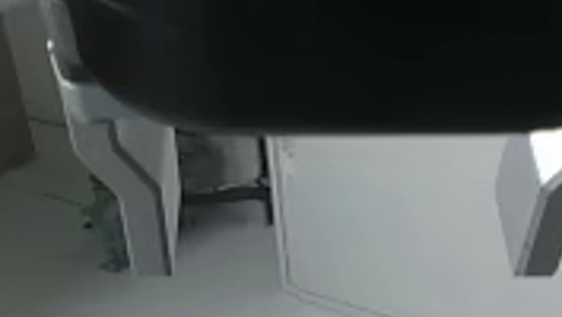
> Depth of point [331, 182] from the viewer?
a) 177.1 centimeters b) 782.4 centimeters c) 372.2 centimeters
a) 177.1 centimeters
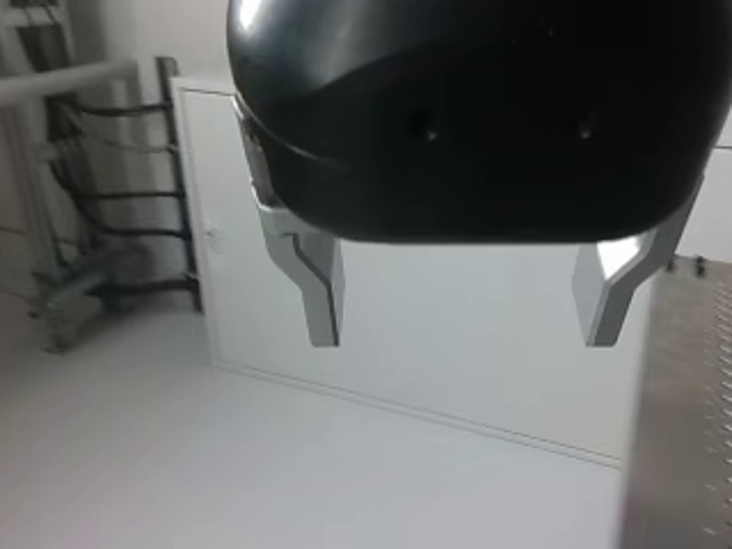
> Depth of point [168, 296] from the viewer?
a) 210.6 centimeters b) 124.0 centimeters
a) 210.6 centimeters
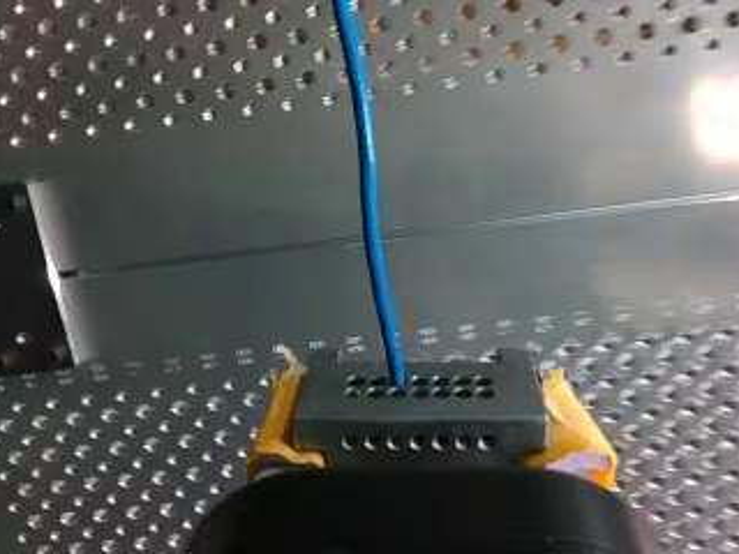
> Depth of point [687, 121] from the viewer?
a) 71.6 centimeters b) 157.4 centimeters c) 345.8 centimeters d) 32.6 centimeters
d) 32.6 centimeters
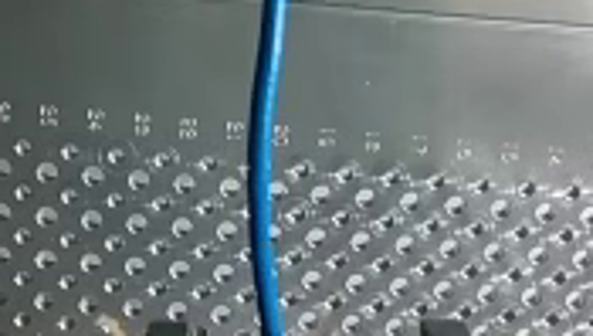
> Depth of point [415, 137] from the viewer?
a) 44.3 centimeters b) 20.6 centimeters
a) 44.3 centimeters
